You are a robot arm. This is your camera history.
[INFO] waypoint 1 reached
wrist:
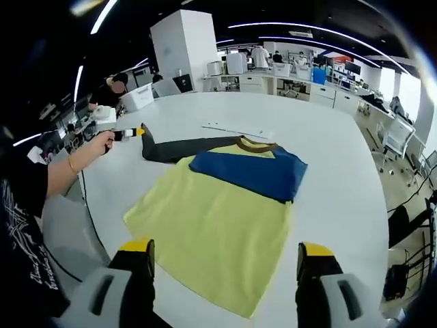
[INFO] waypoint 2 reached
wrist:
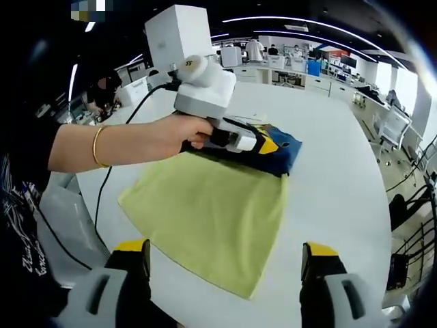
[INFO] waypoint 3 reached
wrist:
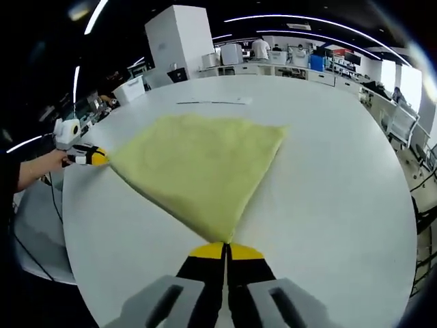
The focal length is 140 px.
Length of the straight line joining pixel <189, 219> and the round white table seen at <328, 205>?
162 mm
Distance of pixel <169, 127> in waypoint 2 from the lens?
150 mm
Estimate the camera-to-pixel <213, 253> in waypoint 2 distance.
203 mm
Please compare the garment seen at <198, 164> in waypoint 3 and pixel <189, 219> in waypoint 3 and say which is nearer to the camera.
pixel <189, 219> in waypoint 3
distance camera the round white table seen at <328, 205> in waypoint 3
135 mm
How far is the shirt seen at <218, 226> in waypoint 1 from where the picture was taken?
274 mm
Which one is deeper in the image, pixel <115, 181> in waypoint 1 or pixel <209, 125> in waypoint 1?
pixel <209, 125> in waypoint 1
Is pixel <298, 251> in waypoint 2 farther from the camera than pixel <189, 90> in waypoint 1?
no
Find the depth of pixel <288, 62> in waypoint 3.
1547 mm
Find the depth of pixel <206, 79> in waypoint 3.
896 mm
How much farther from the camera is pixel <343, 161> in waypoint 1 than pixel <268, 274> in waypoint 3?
288 mm
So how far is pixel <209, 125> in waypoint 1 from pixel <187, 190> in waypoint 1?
351 mm
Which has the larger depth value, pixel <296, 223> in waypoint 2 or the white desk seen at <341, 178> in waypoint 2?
the white desk seen at <341, 178> in waypoint 2
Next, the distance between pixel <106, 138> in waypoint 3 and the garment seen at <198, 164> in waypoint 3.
533 mm
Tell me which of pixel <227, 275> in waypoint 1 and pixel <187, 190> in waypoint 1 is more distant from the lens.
pixel <187, 190> in waypoint 1
